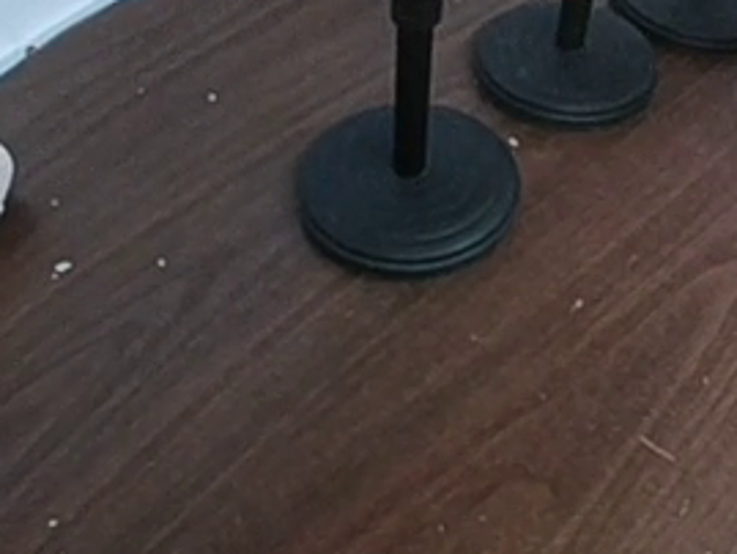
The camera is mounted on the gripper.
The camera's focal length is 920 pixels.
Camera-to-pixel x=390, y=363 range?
~16.7 in

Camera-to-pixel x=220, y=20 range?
~23.2 in

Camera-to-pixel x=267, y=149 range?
~20.2 in

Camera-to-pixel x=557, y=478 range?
~15.1 in

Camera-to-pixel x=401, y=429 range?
~15.9 in

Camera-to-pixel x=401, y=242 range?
~17.5 in

